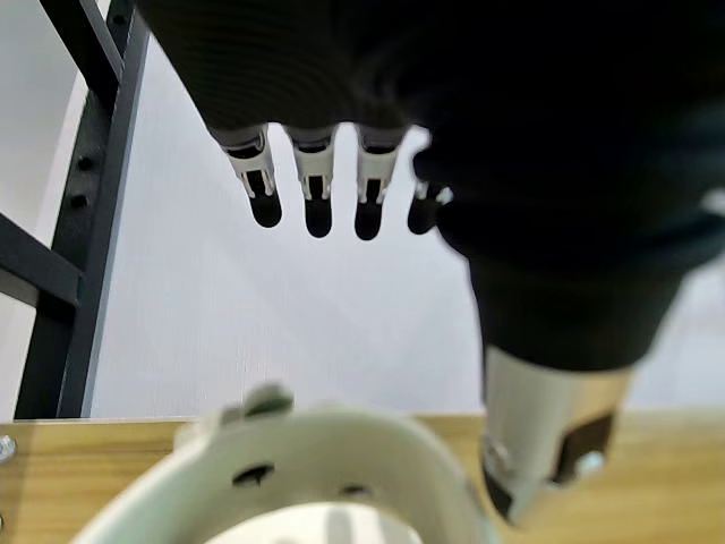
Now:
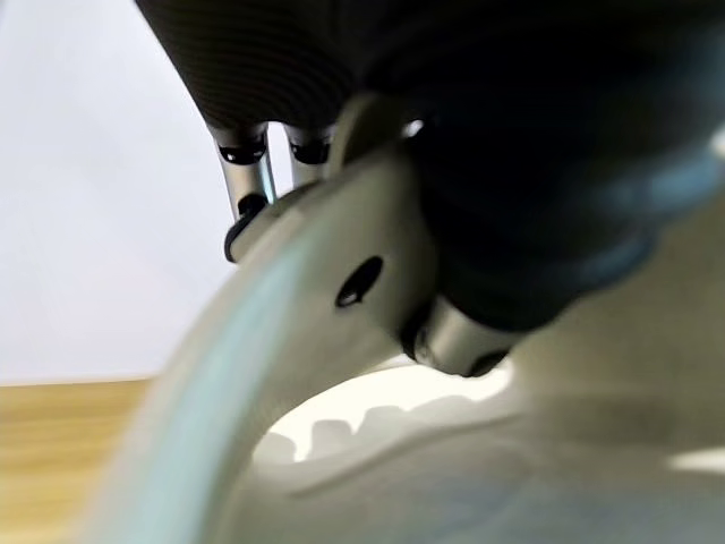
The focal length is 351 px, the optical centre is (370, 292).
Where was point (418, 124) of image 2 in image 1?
on the gripper
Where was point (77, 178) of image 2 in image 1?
[260, 249]
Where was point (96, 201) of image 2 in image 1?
[276, 267]
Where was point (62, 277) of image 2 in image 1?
[258, 333]
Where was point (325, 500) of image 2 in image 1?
out of view
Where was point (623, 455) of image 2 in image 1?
out of view
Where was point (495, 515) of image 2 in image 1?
out of view
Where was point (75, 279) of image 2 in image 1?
[267, 334]
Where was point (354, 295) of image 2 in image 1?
on the gripper
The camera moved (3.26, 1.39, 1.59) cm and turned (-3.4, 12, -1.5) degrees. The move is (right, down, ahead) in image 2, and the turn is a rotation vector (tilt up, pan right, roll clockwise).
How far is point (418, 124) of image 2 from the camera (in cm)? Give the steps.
Match in image 1: it moves with the camera, so can't triangulate
Estimated depth ≈ 5.7 cm
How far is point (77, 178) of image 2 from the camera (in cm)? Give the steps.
Match in image 1: (260, 249)
Lens distortion: small
Without the rotation = (260, 249) rotated by (3.4, -12, 1.5) degrees = (172, 218)
Shift in x = 172 - 77 = 95 px
Pixels from centre = 172 - 370 = -198 px
Depth = (focal length × move right - pixels from centre × move ahead) / shift = (351 × 3.26 - (-198) × 1.59) / 95 = (1144.26 - (-314.82)) / 95 = 1459.08 / 95 = 15.4 cm
